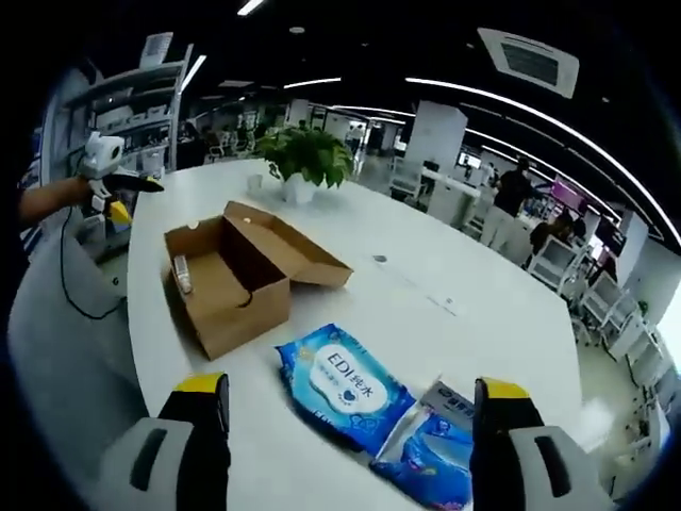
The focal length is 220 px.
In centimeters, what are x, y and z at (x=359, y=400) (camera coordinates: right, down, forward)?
(1.1, 15.3, 24.0)

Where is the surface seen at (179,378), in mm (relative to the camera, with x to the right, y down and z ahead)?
(-243, 150, 226)

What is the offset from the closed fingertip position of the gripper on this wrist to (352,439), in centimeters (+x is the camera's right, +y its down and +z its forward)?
(-0.9, 12.5, 7.0)

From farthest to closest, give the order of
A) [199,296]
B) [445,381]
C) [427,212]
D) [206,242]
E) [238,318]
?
[427,212], [206,242], [199,296], [238,318], [445,381]

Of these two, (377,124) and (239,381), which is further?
(377,124)

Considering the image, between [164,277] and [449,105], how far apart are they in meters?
6.00

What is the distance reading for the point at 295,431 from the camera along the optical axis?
0.22 metres

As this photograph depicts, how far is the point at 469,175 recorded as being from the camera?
4.36 m

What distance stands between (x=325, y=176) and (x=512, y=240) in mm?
2593

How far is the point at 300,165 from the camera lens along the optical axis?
27.15 inches

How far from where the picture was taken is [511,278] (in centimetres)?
69.1

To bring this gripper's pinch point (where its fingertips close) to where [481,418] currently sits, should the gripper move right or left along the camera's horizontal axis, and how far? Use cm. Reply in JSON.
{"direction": "right", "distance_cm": 4.5}

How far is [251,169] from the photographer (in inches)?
50.08

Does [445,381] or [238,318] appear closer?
[445,381]

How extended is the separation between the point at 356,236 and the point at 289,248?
233 millimetres

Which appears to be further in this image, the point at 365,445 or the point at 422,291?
the point at 422,291

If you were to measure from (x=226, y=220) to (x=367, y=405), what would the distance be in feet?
1.51

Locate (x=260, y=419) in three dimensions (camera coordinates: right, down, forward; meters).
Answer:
(-0.112, 0.183, 0.221)

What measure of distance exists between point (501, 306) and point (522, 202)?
2275mm

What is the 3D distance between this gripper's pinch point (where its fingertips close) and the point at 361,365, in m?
0.17

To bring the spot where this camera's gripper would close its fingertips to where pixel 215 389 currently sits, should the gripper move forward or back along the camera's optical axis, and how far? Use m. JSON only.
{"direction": "back", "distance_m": 0.049}

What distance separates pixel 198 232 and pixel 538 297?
108.8cm

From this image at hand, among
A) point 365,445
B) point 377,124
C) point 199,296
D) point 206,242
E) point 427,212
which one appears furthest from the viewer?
point 377,124

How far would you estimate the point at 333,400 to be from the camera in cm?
23.3

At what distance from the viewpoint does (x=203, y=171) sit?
3.778 ft

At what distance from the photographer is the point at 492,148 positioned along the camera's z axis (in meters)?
4.30

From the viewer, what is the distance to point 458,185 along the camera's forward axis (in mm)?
2770
